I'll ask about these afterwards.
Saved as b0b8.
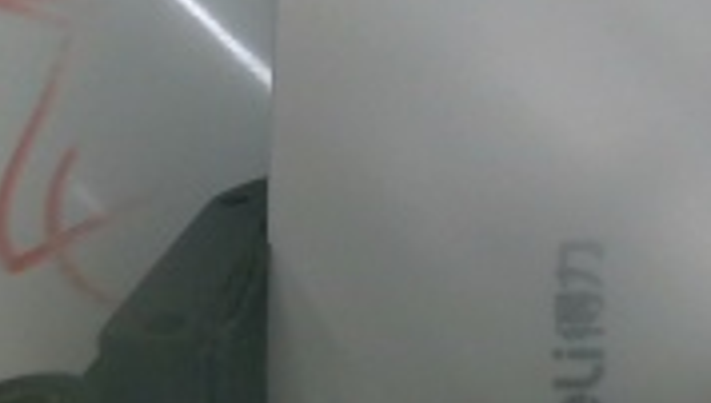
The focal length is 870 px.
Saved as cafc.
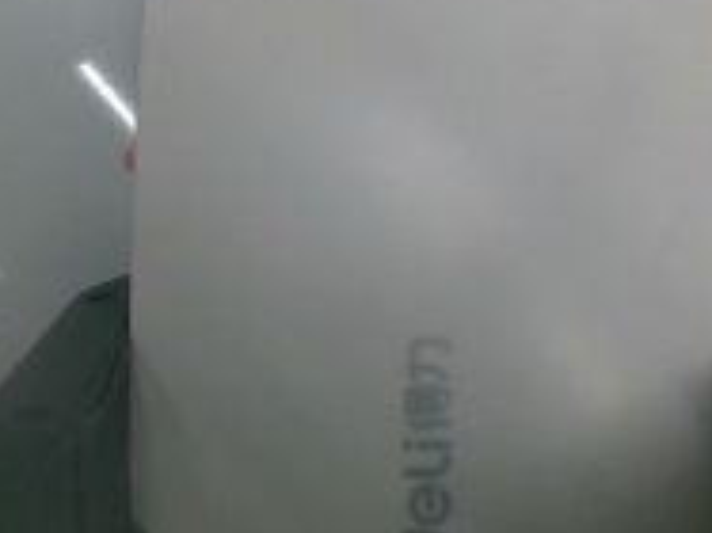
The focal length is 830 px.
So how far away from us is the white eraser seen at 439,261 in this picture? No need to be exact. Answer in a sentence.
The z-distance from the camera to the white eraser seen at 439,261 is 7 cm.
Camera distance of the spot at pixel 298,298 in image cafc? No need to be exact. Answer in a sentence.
The camera sees the spot at pixel 298,298 in image cafc at a depth of 7 cm.
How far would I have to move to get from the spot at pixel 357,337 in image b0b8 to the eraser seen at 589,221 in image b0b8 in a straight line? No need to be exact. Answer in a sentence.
The spot at pixel 357,337 in image b0b8 and the eraser seen at 589,221 in image b0b8 are 2 cm apart.
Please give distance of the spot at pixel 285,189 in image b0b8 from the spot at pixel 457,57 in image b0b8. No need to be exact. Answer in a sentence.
The direct distance between the spot at pixel 285,189 in image b0b8 and the spot at pixel 457,57 in image b0b8 works out to 2 cm.
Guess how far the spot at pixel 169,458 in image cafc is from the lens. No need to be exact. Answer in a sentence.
From the lens, the spot at pixel 169,458 in image cafc is about 7 cm away.
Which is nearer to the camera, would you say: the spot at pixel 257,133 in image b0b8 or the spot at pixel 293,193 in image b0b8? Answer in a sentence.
From the camera's viewpoint, the closer of the spot at pixel 257,133 in image b0b8 and the spot at pixel 293,193 in image b0b8 is the spot at pixel 293,193 in image b0b8.
